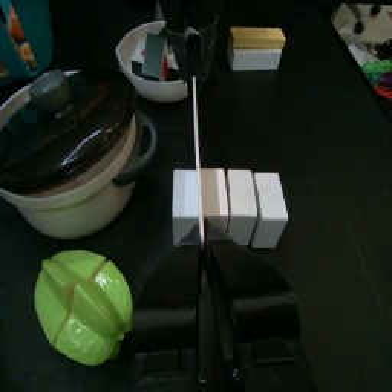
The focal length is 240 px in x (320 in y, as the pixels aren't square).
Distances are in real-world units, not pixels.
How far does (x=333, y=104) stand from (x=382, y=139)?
0.070 m

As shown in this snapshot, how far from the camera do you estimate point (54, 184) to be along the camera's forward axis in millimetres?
156

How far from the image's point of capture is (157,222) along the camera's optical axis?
0.233m

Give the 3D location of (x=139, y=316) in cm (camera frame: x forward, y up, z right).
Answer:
(7.2, -2.7, -1.7)

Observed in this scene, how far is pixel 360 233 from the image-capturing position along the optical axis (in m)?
0.237

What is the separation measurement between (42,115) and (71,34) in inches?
10.95

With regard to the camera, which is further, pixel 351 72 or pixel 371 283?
pixel 351 72

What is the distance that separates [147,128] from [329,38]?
39.4 centimetres

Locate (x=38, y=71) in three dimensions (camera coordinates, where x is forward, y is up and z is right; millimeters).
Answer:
(328, 131, -218)

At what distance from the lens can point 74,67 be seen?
346 mm

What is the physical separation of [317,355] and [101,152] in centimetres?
19.7

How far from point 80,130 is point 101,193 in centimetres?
3.9

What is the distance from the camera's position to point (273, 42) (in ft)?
1.171

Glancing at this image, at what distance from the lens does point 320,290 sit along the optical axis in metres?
0.208

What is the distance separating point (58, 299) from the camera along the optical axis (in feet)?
0.514

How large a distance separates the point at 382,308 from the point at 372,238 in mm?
54

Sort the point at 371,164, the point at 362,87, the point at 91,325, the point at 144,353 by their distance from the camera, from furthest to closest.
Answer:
the point at 362,87, the point at 371,164, the point at 91,325, the point at 144,353

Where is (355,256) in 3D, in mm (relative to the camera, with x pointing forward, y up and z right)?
(225, -42, 151)

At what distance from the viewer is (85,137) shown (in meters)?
0.166

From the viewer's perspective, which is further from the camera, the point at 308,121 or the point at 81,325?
the point at 308,121

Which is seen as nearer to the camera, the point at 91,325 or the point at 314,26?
the point at 91,325

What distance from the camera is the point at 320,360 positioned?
182 mm

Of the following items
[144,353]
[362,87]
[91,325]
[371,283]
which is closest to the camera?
[144,353]
